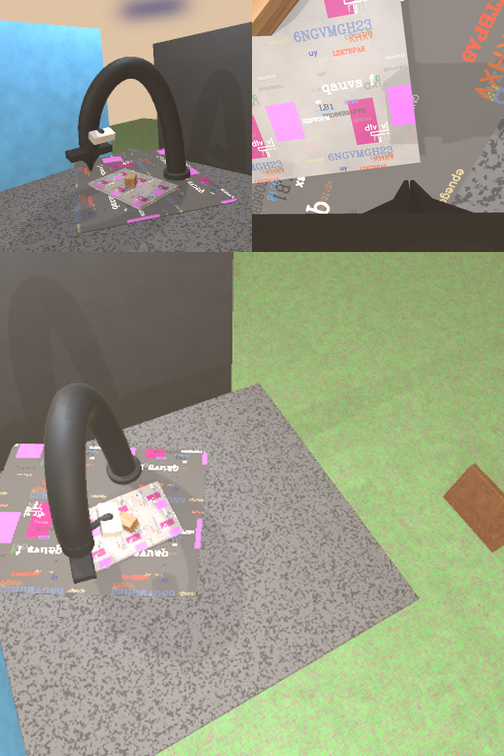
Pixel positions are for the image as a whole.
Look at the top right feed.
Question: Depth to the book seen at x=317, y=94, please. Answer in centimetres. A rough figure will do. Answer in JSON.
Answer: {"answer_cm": 16}

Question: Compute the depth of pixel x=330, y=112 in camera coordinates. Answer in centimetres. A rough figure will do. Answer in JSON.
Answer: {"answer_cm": 17}

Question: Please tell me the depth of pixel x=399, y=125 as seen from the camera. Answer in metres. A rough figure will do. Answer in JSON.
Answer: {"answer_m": 0.17}

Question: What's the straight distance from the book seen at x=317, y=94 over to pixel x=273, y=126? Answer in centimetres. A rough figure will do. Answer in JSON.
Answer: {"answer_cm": 4}

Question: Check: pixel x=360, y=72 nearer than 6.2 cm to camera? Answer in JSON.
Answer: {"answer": false}

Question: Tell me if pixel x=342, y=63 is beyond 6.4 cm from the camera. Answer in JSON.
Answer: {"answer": true}

